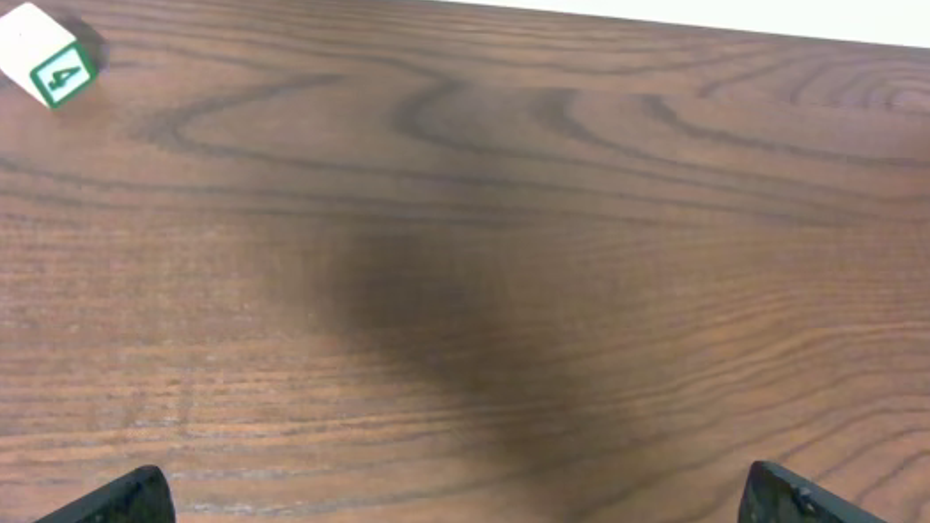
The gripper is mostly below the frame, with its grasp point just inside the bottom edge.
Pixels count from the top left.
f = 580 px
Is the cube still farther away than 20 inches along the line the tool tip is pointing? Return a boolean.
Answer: false
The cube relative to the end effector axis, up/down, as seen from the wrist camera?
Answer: up: 2.6 inches
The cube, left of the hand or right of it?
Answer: left
